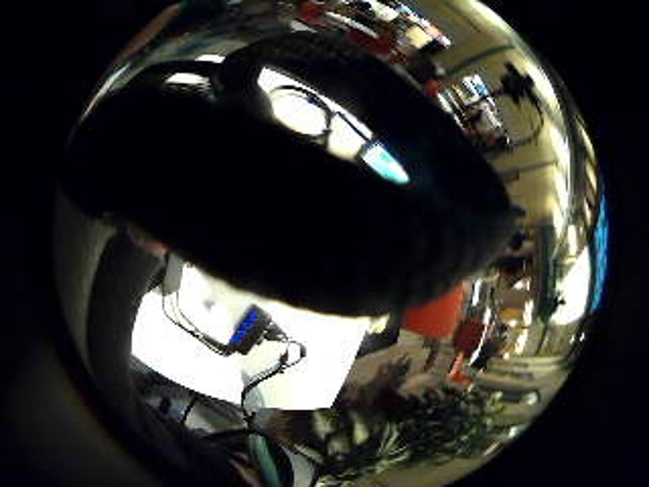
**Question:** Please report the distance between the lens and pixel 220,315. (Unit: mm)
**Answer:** 207 millimetres

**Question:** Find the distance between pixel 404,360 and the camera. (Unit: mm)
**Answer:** 1536 millimetres

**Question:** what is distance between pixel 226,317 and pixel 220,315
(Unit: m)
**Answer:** 0.011 metres

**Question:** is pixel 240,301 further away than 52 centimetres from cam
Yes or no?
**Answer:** No

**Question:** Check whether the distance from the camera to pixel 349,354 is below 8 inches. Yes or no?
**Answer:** No

